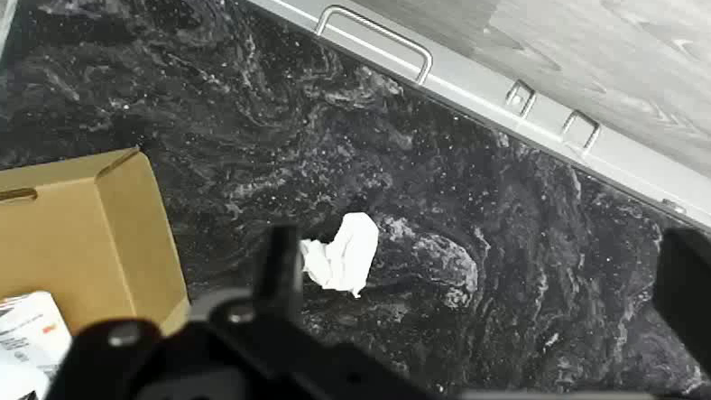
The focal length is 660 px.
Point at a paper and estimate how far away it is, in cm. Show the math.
Position in the image: (339, 259)
Endpoints: (327, 288), (346, 214)
Size in the image = √((346 − 327)² + (288 − 214)²) = 76 px
Physical size ≈ 6.3 cm
Depth = focal length × physical size / size in the image = 660 × 6.3 / 76 = 54.7 cm
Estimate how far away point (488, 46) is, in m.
1.352
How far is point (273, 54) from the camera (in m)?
0.474
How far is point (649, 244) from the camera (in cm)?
49.9
